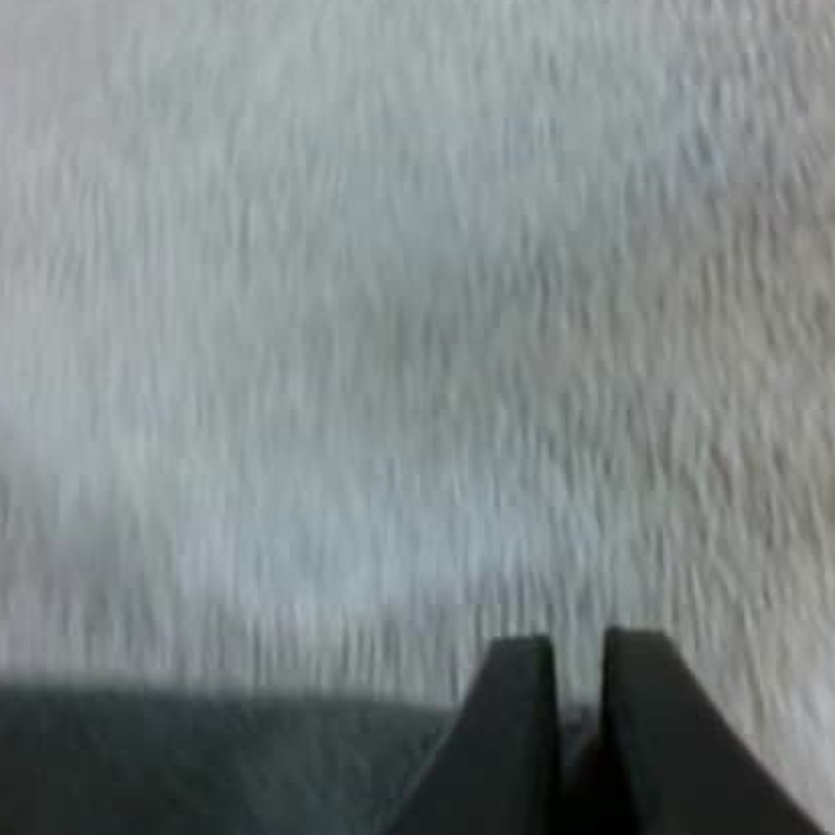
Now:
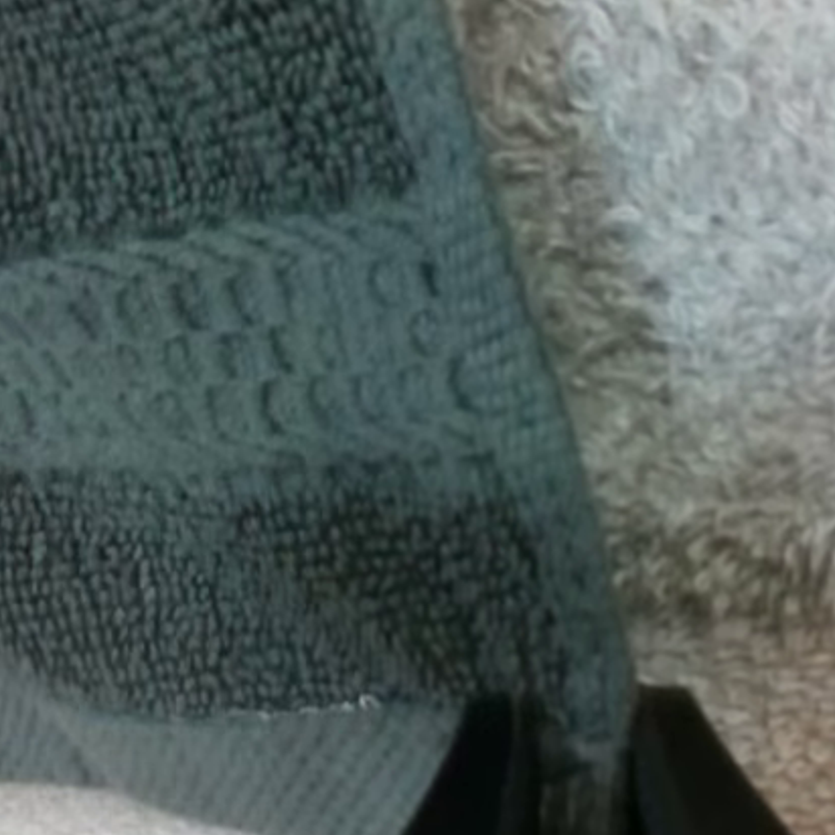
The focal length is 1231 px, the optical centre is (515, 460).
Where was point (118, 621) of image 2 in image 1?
out of view
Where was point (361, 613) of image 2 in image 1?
out of view
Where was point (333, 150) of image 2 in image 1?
out of view
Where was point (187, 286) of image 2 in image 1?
out of view
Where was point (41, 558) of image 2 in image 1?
out of view
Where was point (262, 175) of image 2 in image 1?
out of view
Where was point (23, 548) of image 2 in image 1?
out of view
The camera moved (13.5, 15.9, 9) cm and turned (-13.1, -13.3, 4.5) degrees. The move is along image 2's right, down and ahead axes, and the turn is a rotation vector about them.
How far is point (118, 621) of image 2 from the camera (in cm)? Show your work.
In image 1: out of view, so can't triangulate
Depth by eye ≈ 16.4 cm
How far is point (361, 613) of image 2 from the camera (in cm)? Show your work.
In image 1: out of view, so can't triangulate
Depth by eye ≈ 14.6 cm
